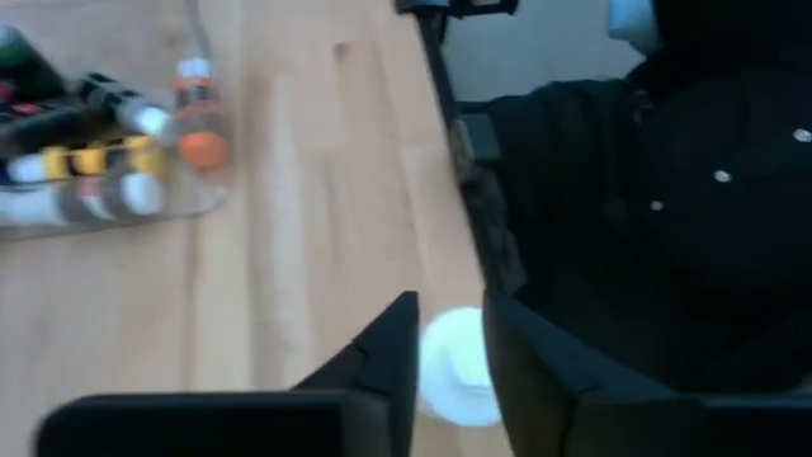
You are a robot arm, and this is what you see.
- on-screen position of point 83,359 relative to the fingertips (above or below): below
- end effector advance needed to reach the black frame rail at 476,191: 23.6 cm
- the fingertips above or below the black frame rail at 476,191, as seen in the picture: below
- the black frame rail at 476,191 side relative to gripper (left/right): right
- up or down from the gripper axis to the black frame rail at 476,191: down
